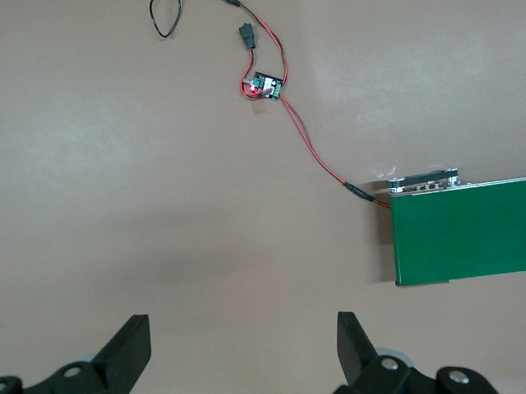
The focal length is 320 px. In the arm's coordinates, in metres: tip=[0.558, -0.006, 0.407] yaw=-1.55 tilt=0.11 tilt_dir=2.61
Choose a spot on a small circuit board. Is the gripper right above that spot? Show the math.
Small circuit board: pixel (264, 82)
Spot straight below the gripper: (272, 194)
Gap right in the picture ≈ -0.012 m
Gap up in the picture ≈ 0.191 m
Picture right, in the arm's axes = (cos(yaw), sin(yaw)) = (cos(-1.55), sin(-1.55)) = (0.021, -1.000)
Picture up, in the arm's axes = (-sin(yaw), cos(yaw)) = (1.000, 0.021)
Move = gap right × picture right + gap up × picture up = -0.012 × (0.021, -1.000) + 0.191 × (1.000, 0.021) = (0.191, 0.016) m
Goal = tip + move = (0.558, -0.006) + (0.191, 0.016) = (0.749, 0.010) m
Length of the move = √(0.191² + 0.016²) = 0.192 m
Lined up (within 0.02 m)? 0.192 ≥ 0.02, so no
